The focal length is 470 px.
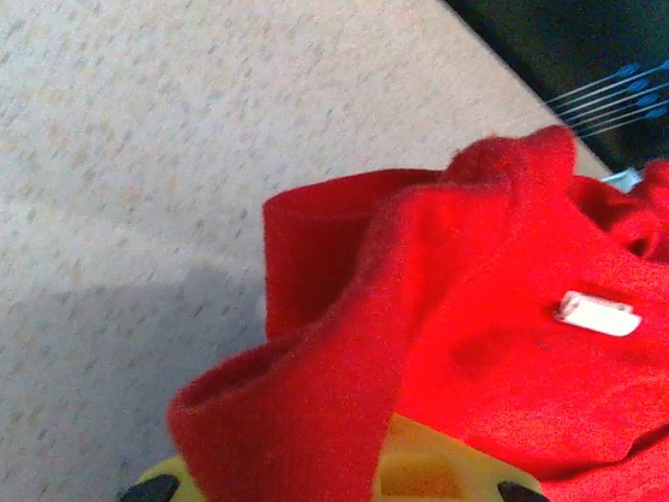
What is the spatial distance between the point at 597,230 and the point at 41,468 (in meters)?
0.210

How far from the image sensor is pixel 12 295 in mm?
175

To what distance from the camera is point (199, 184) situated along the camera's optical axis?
0.237 m

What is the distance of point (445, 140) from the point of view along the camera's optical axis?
404 millimetres

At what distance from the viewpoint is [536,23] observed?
1.559ft

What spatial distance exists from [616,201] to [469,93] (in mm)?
328

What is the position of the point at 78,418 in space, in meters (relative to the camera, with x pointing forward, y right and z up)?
(0.184, -0.102, -0.067)

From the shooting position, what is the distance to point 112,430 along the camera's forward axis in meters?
0.192

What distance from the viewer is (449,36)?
436 mm

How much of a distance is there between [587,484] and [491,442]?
0.051 metres

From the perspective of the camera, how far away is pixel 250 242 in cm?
25.3

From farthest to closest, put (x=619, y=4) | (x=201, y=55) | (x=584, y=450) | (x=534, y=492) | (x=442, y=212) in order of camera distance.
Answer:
(x=619, y=4) > (x=201, y=55) > (x=584, y=450) > (x=442, y=212) > (x=534, y=492)

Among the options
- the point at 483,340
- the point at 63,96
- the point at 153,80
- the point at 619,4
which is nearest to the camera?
the point at 483,340

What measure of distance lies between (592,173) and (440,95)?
0.374 meters

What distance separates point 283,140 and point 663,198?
7.58 inches

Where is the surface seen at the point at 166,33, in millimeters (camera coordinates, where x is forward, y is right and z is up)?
(237, -85, 111)

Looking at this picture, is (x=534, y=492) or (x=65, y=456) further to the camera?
(x=65, y=456)

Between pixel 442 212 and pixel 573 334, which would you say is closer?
pixel 442 212

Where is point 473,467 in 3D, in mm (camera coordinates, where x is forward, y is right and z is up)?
(65, 20, -31)

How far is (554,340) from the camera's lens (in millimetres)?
148

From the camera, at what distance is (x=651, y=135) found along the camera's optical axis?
0.646 metres

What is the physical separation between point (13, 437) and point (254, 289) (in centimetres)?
12.1

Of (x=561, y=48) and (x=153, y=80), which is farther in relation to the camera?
(x=561, y=48)
